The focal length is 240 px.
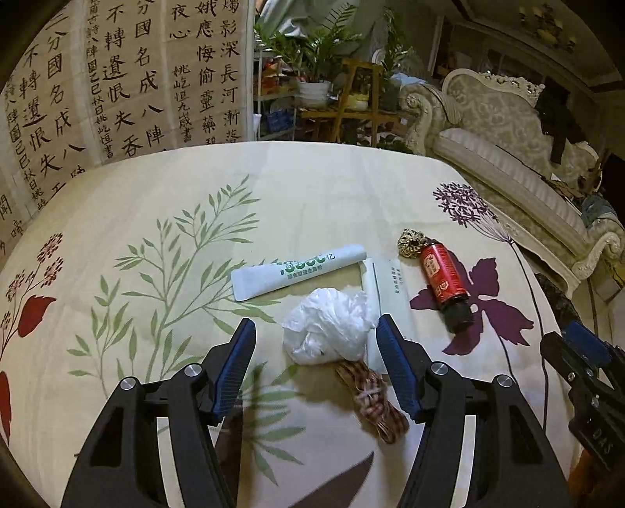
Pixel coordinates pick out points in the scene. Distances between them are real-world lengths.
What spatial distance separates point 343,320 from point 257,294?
0.069 meters

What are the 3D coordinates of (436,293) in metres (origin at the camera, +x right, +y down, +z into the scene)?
(0.088, 0.022, 0.157)

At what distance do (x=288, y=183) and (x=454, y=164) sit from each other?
1.423 meters

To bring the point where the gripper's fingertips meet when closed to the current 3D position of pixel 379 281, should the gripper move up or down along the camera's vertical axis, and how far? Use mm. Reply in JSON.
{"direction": "up", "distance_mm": 22}

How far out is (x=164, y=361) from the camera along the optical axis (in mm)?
116

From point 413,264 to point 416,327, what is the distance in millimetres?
58

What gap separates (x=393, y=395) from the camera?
0.117 meters

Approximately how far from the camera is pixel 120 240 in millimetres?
176

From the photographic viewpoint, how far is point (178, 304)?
0.143 m

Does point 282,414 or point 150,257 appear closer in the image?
point 282,414

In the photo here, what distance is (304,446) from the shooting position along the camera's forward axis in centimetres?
9.6

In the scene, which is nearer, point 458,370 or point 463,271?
point 458,370

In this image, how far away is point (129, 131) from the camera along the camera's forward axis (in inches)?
20.06

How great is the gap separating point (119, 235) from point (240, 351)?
199mm

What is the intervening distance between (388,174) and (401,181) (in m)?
0.021

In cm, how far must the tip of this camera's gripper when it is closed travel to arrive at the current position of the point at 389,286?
6.0

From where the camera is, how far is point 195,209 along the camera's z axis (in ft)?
0.691

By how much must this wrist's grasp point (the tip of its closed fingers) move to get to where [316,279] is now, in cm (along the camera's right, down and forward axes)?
(0.1, -2.2, 3.7)

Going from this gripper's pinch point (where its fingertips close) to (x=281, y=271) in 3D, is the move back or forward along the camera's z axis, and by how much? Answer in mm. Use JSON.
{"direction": "forward", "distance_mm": 27}

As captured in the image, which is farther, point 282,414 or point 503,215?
point 503,215

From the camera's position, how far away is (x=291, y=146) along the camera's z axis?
12.52 inches

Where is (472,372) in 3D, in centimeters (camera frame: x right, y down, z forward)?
(10.6, 7.4, 12.4)

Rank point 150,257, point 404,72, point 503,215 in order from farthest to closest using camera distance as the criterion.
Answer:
point 404,72
point 503,215
point 150,257

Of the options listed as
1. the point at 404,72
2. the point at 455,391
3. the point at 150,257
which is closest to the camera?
the point at 455,391

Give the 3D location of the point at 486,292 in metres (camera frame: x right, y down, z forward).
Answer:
(0.150, 0.026, 0.170)

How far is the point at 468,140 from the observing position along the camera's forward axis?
3.613 feet

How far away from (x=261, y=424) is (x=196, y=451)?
0.073 meters
